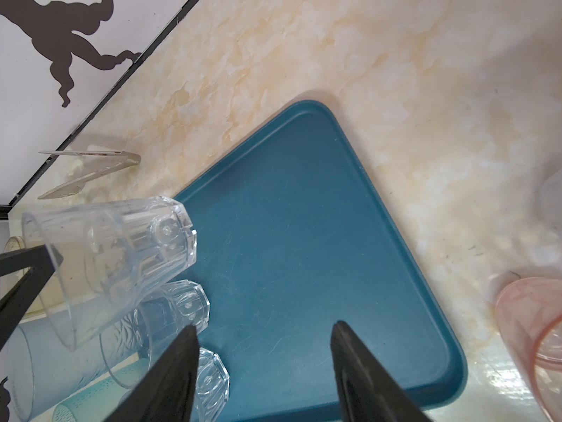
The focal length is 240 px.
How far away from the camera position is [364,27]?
224mm

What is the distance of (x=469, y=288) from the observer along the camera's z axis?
7.72 inches

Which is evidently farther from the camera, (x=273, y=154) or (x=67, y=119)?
(x=67, y=119)

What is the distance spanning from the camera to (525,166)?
0.182m

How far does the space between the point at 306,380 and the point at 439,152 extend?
231mm

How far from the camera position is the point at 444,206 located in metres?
0.202

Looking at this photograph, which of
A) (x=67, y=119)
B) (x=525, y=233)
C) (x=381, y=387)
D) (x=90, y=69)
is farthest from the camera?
(x=67, y=119)

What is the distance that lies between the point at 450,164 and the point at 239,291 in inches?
9.21

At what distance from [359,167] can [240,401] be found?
27.4cm

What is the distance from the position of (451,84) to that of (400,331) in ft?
0.641

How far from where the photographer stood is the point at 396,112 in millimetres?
215

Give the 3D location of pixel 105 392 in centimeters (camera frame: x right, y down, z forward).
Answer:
(-18.5, 17.8, 24.3)

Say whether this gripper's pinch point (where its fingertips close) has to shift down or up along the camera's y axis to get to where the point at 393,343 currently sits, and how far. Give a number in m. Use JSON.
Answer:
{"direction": "down", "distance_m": 0.059}

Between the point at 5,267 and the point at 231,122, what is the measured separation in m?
0.232

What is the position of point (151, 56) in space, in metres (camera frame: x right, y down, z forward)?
(-0.207, -0.229, 0.352)

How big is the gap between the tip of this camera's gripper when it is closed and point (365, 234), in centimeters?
15.4

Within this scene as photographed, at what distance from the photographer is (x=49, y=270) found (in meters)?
0.158

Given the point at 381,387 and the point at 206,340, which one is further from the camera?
the point at 206,340

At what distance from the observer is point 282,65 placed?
0.259m

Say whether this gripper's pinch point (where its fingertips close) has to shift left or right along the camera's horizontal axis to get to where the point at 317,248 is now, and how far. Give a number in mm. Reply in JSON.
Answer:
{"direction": "right", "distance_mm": 42}

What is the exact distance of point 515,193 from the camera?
18.4 cm

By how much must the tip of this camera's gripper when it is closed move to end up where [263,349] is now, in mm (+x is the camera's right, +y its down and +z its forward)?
(-12, 94, 167)

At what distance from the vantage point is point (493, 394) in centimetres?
19.1

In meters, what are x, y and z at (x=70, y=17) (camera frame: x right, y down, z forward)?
(-0.308, -0.265, 0.312)

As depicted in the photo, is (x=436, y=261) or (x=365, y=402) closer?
(x=365, y=402)

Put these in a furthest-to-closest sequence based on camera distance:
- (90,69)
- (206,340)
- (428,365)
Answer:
(90,69)
(206,340)
(428,365)

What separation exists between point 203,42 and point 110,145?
240 millimetres
